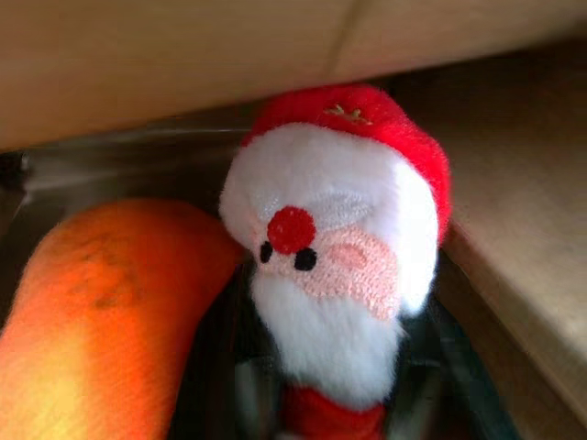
Question: What's the camera depth reading for the Santa toy at (338, 247) (cm)? Format: JSON
Answer: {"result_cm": 6.6}

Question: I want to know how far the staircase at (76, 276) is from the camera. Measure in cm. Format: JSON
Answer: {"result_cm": null}

Question: Locate the orange toy and estimate the distance from the camera (cm). Format: JSON
Answer: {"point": [101, 321], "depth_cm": 7.7}

Question: How far does the camera sit from pixel (356, 416) (cm)? Format: JSON
Answer: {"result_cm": 6.4}

